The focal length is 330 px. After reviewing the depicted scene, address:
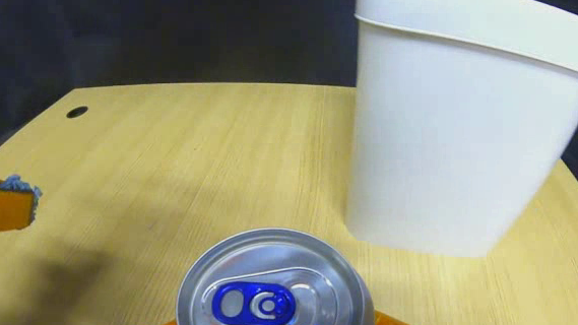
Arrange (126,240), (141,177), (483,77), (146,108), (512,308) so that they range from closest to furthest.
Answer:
(483,77), (512,308), (126,240), (141,177), (146,108)

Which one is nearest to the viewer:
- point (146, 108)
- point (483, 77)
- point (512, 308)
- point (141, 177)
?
point (483, 77)

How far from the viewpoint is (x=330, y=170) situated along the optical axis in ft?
1.258

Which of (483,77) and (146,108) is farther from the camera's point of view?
(146,108)

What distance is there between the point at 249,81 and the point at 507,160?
1.633ft

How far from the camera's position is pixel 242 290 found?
0.357 feet

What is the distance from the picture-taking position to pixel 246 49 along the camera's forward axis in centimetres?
54.9

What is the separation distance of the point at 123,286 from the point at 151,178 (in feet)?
0.552

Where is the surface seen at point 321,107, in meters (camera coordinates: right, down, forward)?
(0.052, -0.101, 0.511)

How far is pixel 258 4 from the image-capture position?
19.28 inches

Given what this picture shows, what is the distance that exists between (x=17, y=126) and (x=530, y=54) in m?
0.963

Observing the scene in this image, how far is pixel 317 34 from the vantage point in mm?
507

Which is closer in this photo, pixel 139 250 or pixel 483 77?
pixel 483 77

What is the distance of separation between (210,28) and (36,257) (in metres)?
0.498

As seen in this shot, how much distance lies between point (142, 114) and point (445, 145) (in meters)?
0.486

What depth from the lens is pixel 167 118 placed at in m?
0.502

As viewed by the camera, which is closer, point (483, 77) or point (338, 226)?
point (483, 77)

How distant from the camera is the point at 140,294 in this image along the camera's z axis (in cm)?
24.4

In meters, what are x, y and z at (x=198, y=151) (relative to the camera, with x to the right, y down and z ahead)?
(-0.120, -0.017, 0.421)

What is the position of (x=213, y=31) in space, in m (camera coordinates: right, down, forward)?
(-0.135, -0.272, 0.537)

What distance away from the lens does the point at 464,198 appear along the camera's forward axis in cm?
22.6

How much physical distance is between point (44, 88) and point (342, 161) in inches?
28.31

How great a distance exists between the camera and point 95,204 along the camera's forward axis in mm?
329
